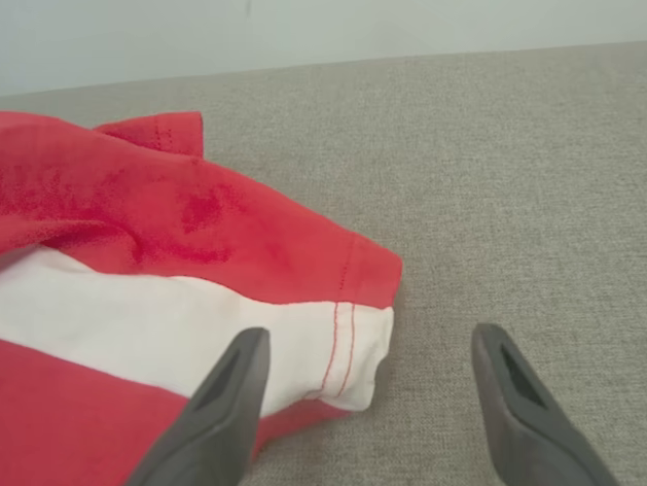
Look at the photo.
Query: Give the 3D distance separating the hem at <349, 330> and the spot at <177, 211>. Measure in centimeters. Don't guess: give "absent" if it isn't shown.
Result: I get 9.0 centimetres.
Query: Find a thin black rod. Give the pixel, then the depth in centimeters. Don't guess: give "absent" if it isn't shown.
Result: absent
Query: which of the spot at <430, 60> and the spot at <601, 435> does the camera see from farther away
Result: That would be the spot at <430, 60>.
